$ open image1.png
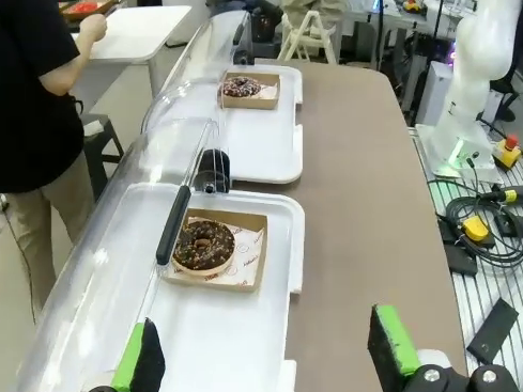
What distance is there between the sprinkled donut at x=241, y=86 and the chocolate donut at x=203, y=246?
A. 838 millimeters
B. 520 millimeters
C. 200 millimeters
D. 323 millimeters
B. 520 millimeters
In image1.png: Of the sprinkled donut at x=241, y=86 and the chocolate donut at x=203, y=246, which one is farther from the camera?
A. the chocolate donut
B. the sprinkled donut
B. the sprinkled donut
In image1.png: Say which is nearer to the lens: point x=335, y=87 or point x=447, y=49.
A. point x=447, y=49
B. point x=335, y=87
B. point x=335, y=87
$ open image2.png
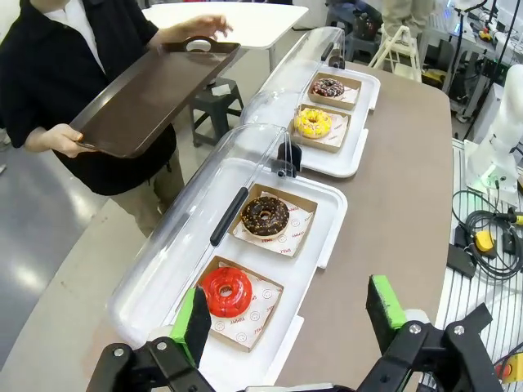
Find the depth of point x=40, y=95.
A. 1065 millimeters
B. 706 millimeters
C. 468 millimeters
C. 468 millimeters
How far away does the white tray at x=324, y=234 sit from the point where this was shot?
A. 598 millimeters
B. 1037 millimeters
A. 598 millimeters
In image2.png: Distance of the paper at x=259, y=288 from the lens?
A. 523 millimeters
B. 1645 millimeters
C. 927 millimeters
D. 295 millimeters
A. 523 millimeters
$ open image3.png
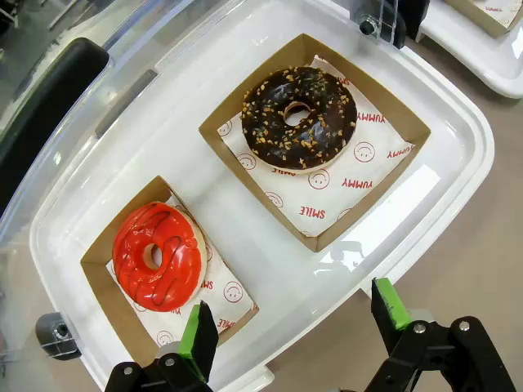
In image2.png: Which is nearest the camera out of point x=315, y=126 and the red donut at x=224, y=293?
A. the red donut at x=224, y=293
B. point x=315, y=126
A. the red donut at x=224, y=293
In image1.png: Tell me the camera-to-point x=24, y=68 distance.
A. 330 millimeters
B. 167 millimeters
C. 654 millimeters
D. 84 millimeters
C. 654 millimeters
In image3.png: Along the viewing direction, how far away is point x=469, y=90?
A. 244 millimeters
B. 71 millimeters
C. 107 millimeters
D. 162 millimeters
A. 244 millimeters
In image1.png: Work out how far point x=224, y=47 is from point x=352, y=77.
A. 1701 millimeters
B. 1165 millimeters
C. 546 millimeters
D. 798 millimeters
C. 546 millimeters
